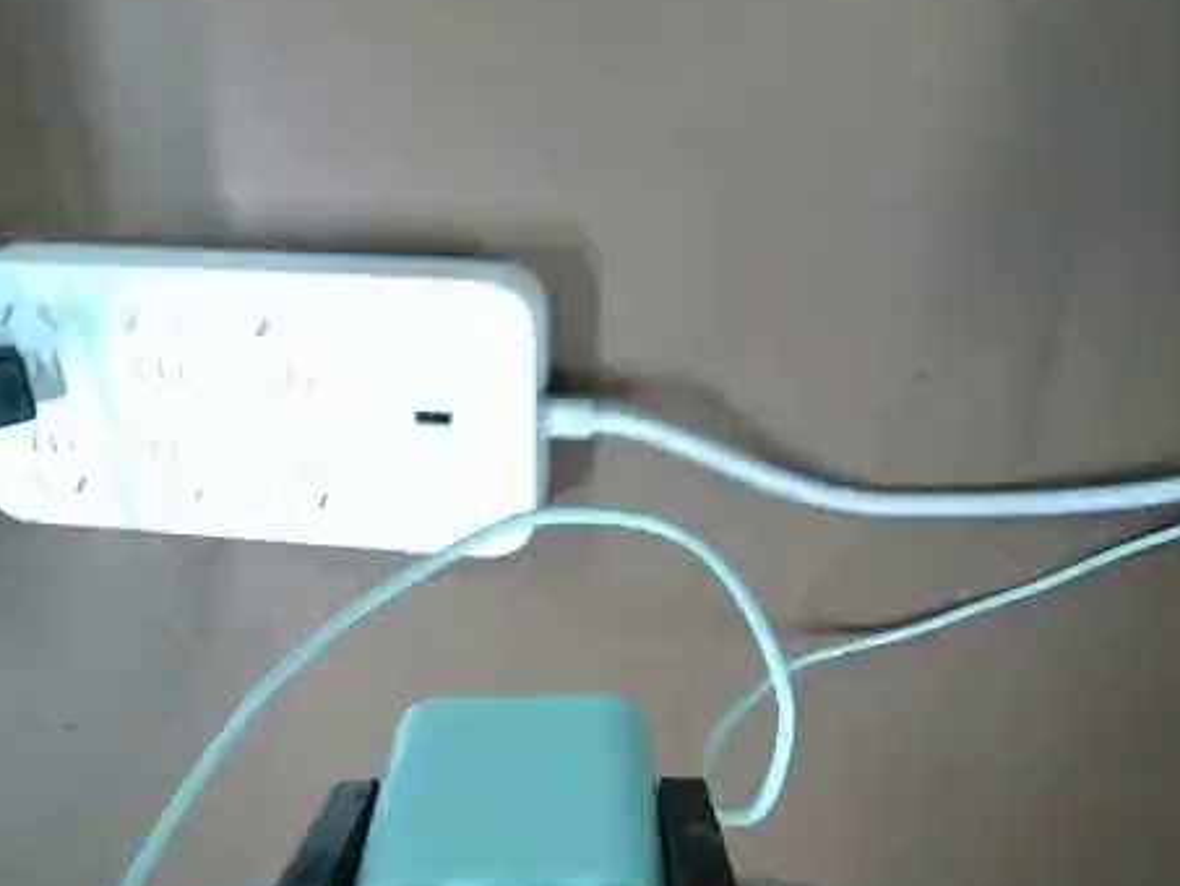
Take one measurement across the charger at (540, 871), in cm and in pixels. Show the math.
Real size ≈ 3.8 cm
Edge pixels: (358, 879), (662, 866)
Apparent size = sqrt((662 - 358)^2 + (879 - 866)^2) = 304 px
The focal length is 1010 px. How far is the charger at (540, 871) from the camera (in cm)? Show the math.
Distance = focal length * real size / apparent size = 1010 * 3.8 / 304 = 12.6 cm
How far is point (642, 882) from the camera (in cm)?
12.2
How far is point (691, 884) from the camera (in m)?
0.12
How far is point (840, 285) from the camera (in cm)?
30.1
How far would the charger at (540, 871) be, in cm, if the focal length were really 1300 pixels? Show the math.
Distance = focal length * real size / apparent size = 1300 * 3.8 / 304 = 16.2 cm
